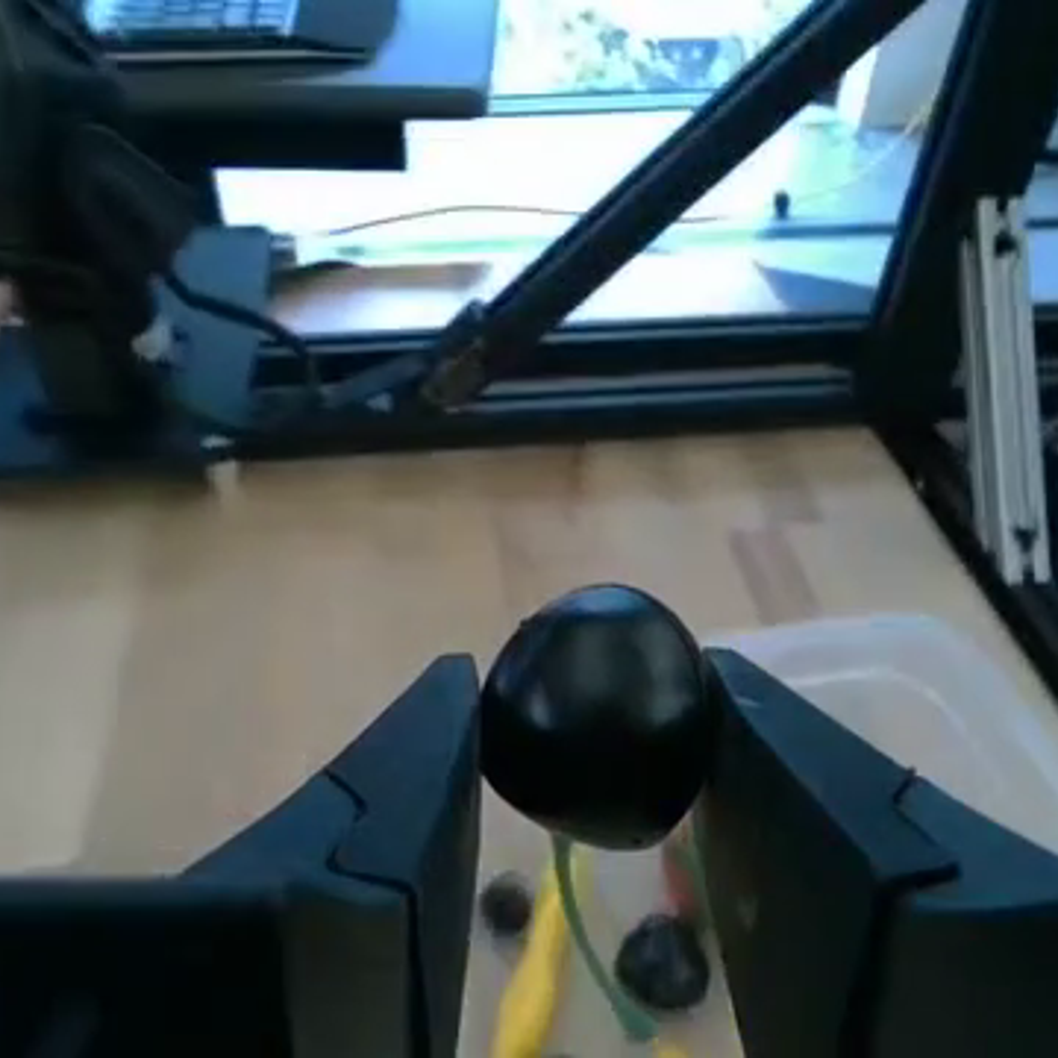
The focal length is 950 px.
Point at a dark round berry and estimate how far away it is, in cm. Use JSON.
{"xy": [659, 968], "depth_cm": 25.9}
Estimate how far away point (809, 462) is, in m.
0.44
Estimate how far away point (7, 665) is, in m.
0.36
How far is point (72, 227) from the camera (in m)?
0.35
